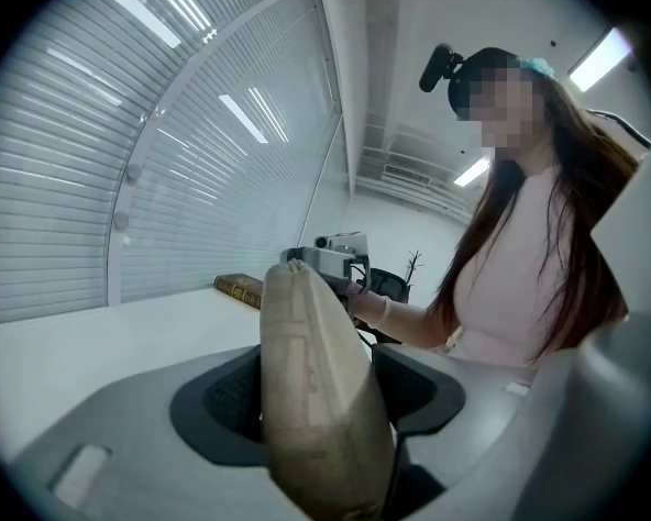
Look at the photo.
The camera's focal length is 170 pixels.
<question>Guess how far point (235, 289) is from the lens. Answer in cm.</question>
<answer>roughly 51.0 cm</answer>
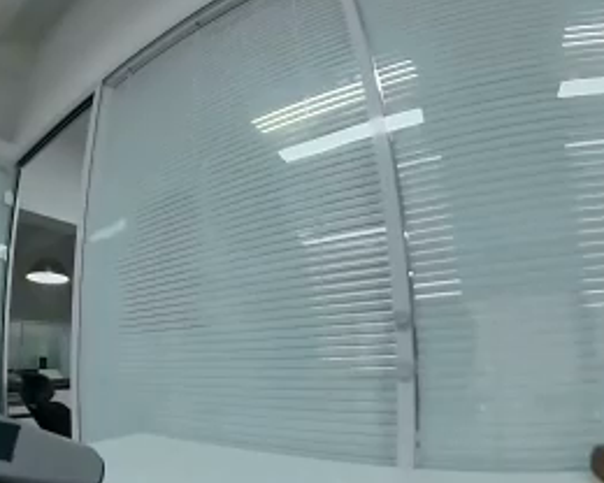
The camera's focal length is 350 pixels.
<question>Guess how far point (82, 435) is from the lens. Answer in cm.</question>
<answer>roughly 95.3 cm</answer>
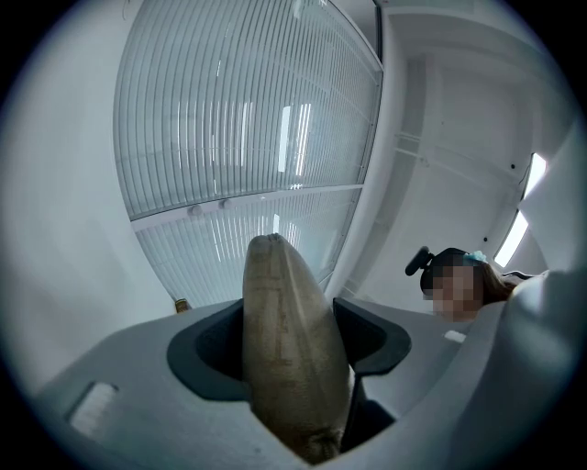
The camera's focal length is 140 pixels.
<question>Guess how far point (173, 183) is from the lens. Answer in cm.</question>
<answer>roughly 29.8 cm</answer>
